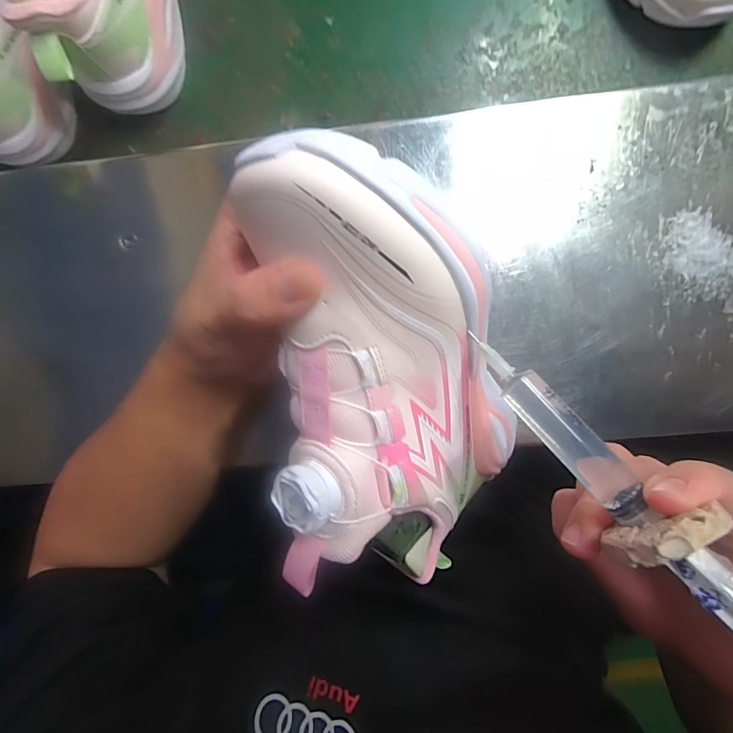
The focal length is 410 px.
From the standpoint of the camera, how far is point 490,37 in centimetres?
29.4

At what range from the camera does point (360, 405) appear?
0.563 feet

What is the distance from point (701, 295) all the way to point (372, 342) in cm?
26.0

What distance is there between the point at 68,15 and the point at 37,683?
0.351 meters

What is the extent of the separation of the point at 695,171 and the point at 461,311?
232 millimetres

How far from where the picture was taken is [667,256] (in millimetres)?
280

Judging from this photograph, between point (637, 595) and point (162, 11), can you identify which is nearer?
point (637, 595)

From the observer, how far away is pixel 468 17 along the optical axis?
293mm

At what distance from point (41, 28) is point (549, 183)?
30.9 centimetres

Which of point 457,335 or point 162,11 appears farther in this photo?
point 162,11

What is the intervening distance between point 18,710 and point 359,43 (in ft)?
1.454

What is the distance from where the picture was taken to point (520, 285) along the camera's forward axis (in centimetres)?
28.9

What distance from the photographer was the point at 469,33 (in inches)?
11.59

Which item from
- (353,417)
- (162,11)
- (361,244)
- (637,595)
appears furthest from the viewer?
(162,11)

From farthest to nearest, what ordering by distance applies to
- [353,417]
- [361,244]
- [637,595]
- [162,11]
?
[162,11] → [637,595] → [353,417] → [361,244]

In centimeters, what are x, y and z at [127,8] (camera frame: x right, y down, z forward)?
(-14.7, -22.1, 25.3)

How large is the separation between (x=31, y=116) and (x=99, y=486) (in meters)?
0.260

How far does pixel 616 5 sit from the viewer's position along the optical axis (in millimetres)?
285

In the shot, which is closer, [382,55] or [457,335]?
[457,335]

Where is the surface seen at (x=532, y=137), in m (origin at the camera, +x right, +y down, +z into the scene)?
(0.112, -0.154, 0.276)

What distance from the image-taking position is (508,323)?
11.54 inches

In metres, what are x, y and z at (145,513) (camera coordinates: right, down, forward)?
(-0.146, 0.098, 0.272)

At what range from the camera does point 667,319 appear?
28.6 centimetres
